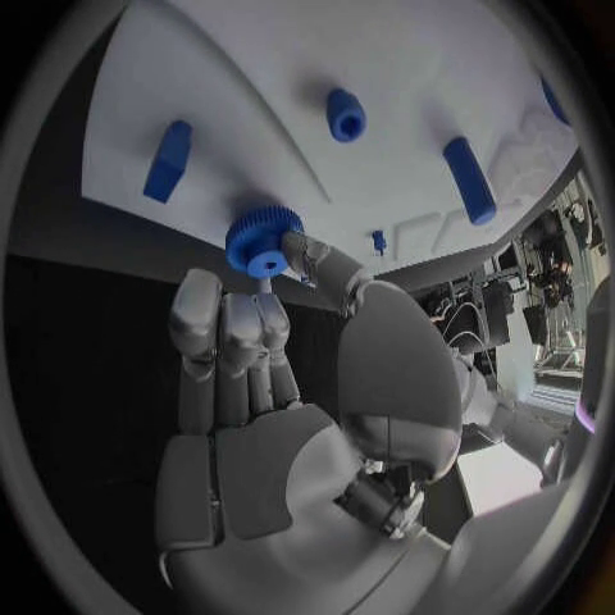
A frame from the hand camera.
- the point at column 294, row 191 to the point at column 426, row 213 straight line (centimeters): 13.5
- the point at column 294, row 191 distance from viewpoint (centimeters): 10.9
- nearer the camera, the point at column 247, row 186 or the point at column 351, row 242: point at column 247, row 186
- farther of the point at column 341, row 115 and the point at column 210, row 199: point at column 210, row 199
- depth at the point at column 426, row 213 (centimeters): 13.9
- the point at column 283, row 178 camera distance (centimeters): 9.8
- distance between the point at column 283, row 178 and the point at column 351, row 242 (centimeters): 11.7
